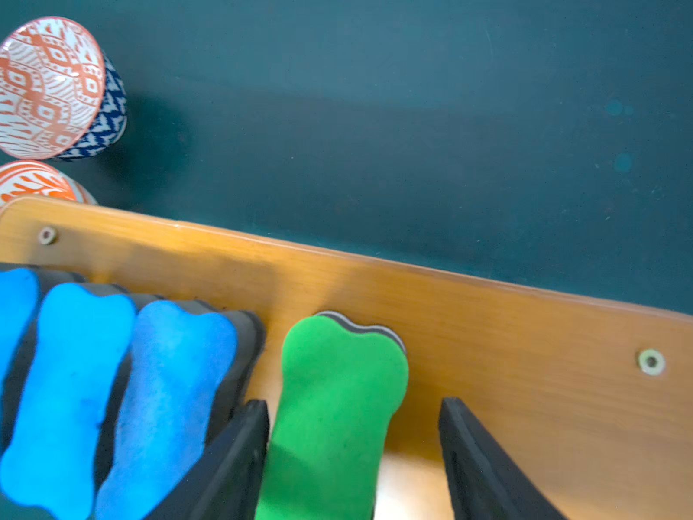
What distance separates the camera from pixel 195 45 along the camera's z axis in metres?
0.30

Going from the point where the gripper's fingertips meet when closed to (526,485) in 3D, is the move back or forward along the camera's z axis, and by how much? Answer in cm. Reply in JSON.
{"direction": "back", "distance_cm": 3.1}

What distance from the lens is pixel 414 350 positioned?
4.33 inches

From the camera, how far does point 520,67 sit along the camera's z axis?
26.2 cm

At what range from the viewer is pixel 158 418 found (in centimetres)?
9.2

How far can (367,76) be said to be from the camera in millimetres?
276

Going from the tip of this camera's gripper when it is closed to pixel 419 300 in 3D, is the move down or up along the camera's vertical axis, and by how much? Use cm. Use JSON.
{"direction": "up", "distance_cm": 3.5}

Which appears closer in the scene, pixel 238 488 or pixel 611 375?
pixel 238 488

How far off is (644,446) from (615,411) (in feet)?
0.04

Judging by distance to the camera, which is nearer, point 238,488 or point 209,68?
point 238,488

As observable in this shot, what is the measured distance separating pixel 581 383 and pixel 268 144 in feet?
0.91

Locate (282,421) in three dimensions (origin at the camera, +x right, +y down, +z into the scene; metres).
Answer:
(-0.019, 0.044, 0.085)

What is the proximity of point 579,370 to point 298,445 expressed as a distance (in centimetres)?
9.8

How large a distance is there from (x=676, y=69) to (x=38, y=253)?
45.9cm

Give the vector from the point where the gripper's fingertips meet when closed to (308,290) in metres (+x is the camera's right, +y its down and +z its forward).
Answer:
(-0.018, -0.038, 0.021)

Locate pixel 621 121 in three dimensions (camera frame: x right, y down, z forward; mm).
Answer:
(232, -109, 249)

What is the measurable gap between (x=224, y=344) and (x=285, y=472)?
0.04m

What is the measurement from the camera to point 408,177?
0.26 metres

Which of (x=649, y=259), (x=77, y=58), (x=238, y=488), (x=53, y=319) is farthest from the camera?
(x=77, y=58)

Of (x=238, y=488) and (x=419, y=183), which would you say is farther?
(x=419, y=183)

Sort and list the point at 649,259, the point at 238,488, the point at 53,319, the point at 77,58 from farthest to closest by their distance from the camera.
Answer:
the point at 77,58 → the point at 649,259 → the point at 53,319 → the point at 238,488

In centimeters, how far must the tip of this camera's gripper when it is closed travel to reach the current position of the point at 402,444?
2.5

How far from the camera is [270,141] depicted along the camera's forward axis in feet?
0.92

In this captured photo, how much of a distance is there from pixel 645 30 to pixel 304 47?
303 mm

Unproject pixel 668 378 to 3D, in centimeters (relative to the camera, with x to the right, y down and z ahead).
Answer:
(10.8, 3.7, 10.1)

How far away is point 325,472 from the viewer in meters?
0.08

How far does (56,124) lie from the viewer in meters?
0.28
